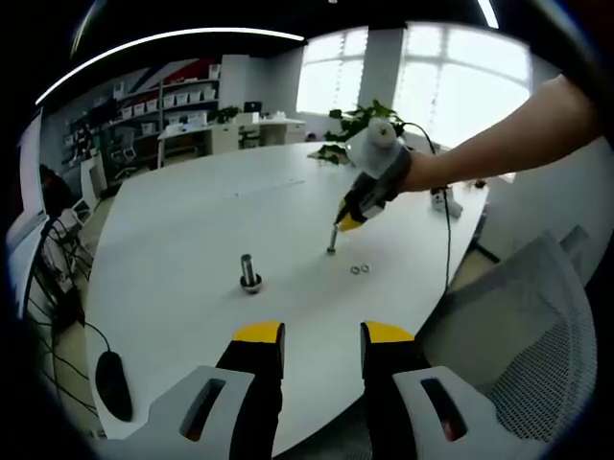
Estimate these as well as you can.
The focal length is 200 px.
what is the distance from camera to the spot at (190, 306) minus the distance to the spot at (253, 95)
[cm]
-407.5

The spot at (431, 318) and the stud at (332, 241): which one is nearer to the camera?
spot at (431, 318)

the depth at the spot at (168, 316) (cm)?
23.7

